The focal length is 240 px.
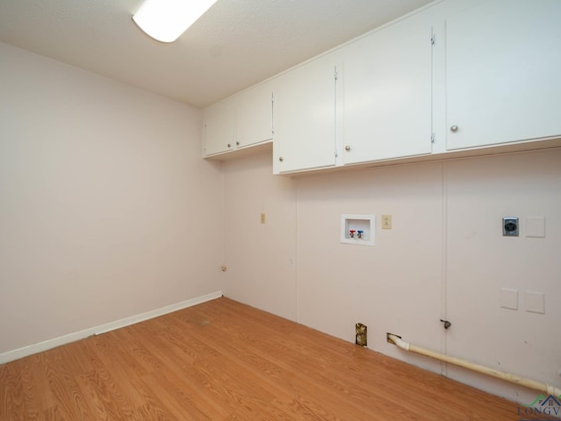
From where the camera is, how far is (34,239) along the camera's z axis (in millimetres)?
1909

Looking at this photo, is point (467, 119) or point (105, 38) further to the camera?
point (105, 38)

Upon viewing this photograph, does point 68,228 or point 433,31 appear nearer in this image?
point 433,31

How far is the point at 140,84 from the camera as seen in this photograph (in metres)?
2.44

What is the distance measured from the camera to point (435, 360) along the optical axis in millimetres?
1792

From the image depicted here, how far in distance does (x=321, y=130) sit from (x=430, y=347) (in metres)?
1.82

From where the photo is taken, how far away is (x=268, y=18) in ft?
5.40

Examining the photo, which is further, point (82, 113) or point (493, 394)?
point (82, 113)

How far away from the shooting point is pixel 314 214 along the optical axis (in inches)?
95.4

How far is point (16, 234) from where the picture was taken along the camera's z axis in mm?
1834

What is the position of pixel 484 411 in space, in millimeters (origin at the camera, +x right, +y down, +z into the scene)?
(1161, 1152, 1455)

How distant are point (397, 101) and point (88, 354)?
10.1 ft

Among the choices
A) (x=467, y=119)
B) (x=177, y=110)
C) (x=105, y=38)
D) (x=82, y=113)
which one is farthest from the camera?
(x=177, y=110)

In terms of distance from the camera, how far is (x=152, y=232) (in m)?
2.63

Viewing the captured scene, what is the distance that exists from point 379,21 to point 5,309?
11.5 ft

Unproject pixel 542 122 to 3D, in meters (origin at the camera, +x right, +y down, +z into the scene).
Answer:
(1.31, -0.44, 1.29)

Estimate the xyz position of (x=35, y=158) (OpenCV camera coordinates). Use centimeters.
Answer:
(-204, -43, 191)

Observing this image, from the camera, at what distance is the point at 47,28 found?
165cm

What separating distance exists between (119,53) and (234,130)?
117 centimetres

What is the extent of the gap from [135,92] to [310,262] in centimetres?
254

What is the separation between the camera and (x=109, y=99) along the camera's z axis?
2.32 m

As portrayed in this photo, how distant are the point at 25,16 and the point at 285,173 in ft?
6.99

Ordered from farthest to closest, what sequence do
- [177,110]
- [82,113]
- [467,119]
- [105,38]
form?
1. [177,110]
2. [82,113]
3. [105,38]
4. [467,119]
